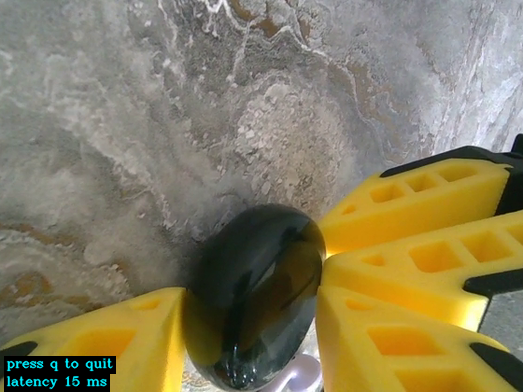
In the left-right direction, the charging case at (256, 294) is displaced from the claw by 0.1 centimetres right.
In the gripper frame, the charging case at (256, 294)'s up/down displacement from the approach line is 1.0 centimetres up.
